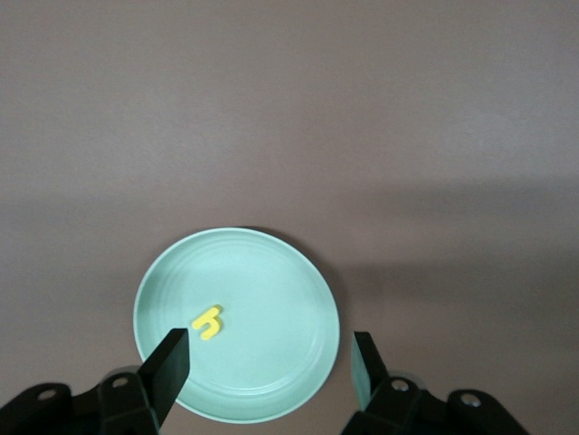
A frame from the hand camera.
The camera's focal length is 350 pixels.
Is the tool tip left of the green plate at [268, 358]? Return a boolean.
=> false
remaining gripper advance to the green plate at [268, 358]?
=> The green plate at [268, 358] is 18.7 centimeters ahead.
